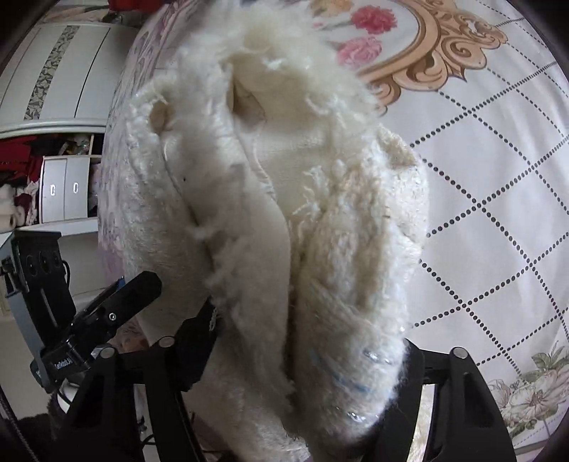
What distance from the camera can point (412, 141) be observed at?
11.1cm

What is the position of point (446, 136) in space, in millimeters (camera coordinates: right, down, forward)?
(105, -65, 96)

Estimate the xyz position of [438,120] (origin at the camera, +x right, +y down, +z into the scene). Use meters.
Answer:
(0.101, -0.077, 0.097)

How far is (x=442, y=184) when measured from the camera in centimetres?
10.4

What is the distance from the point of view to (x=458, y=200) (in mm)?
99

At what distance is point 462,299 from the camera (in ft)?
0.332

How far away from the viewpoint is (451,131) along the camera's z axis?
3.67 inches

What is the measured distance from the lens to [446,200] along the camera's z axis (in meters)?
0.104

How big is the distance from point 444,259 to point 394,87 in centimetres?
12.1

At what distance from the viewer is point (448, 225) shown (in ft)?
0.345

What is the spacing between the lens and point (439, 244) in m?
0.110

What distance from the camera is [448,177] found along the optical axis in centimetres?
10.3

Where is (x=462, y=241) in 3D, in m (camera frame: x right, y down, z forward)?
(0.112, 0.001, 0.100)
